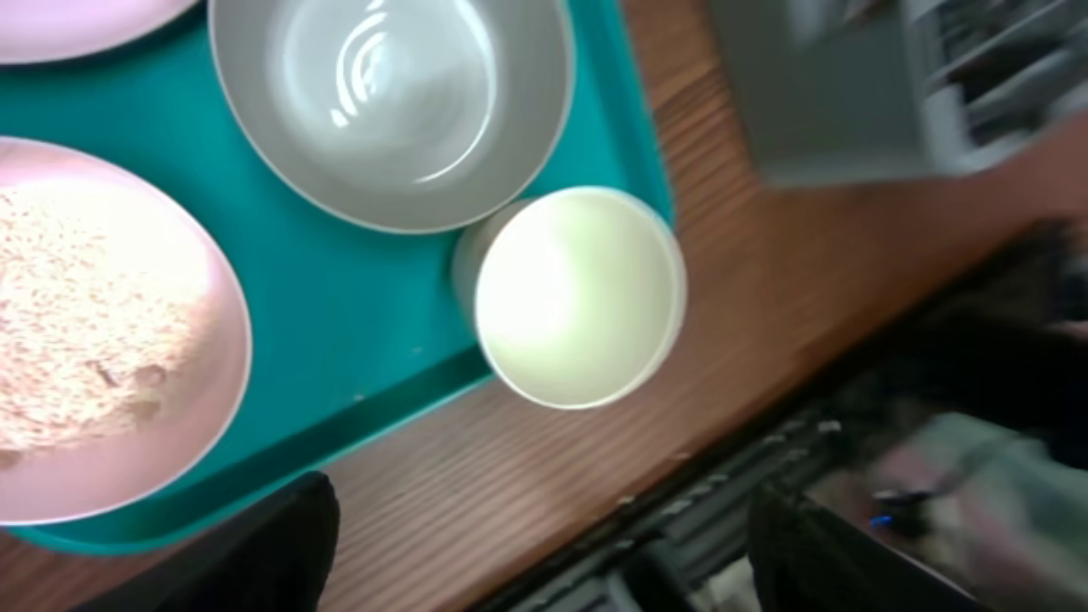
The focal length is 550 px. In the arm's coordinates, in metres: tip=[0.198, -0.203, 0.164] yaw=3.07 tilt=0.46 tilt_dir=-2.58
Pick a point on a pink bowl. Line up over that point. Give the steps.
Pink bowl: pixel (70, 483)
Where the gripper would land: (403, 315)
Offset right in the picture ≈ -0.121 m
Offset up in the picture ≈ -0.050 m
Picture right, in the arm's axes = (cos(yaw), sin(yaw)) = (cos(3.07), sin(3.07)) = (-0.997, 0.072)
Picture up, in the arm's axes = (-sin(yaw), cos(yaw)) = (-0.072, -0.997)
Move = offset right × picture right + offset up × picture up = -0.121 × (-0.997, 0.072) + (-0.050) × (-0.072, -0.997) = (0.124, 0.041) m
Goal = tip + move = (0.198, -0.203) + (0.124, 0.041) = (0.322, -0.162) m
Distance to move = √(0.124² + 0.041²) = 0.131 m
Lined up already (within 0.02 m)? 0.131 ≥ 0.02, so no
